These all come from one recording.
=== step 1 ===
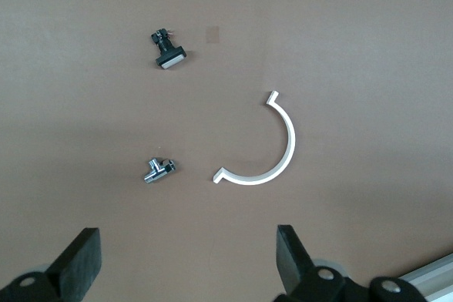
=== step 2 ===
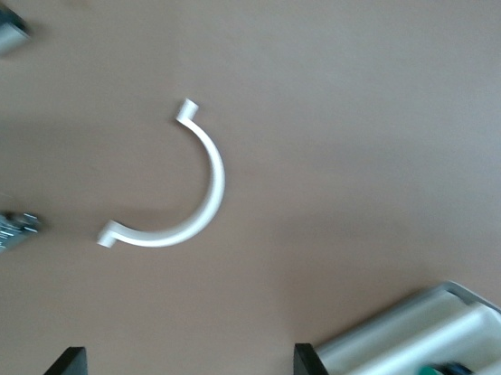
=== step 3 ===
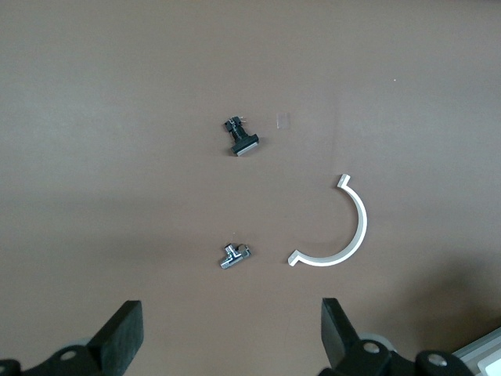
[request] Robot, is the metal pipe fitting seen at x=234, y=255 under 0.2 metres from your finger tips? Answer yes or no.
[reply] no
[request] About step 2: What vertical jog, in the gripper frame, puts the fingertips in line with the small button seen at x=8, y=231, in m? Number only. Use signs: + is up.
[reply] 0.031
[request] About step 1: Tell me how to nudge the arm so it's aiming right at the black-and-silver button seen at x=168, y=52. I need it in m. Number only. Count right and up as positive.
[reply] [-0.059, 0.147]
